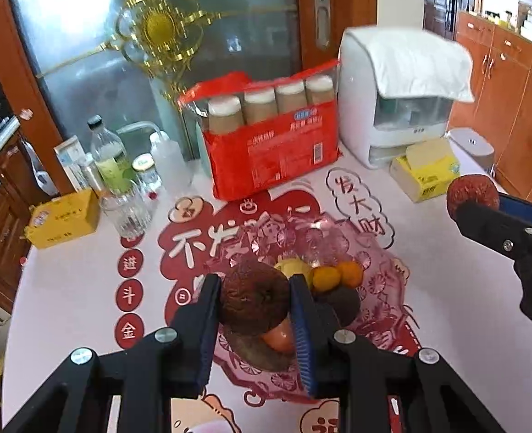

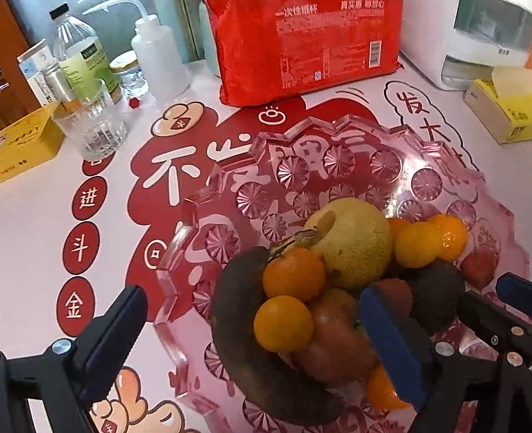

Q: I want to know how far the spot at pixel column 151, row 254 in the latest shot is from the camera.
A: Approx. 10.0 in.
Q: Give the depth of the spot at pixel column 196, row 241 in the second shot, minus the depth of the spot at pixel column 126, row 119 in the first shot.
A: -15.2 in.
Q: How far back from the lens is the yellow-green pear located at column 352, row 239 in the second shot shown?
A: Approx. 6.8 in.
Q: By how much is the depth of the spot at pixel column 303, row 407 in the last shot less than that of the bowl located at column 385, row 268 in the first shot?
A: 9.1 in.
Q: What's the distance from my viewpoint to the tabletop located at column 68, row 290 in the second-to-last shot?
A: Approx. 17.0 in.
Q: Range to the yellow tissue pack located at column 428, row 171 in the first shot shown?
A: Approx. 19.8 in.
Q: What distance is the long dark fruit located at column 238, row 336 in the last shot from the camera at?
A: Approx. 6.0 in.
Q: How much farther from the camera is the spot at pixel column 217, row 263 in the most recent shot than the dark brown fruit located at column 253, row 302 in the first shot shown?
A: 3.8 in.
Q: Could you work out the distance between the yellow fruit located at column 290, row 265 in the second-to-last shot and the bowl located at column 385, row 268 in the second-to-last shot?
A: Approx. 5.3 in.
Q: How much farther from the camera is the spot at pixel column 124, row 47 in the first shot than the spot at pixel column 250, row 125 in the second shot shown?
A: 4.9 in.
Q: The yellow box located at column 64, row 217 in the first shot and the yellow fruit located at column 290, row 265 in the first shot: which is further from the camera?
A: The yellow box.
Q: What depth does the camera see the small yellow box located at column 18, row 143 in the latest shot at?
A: Approx. 12.0 in.
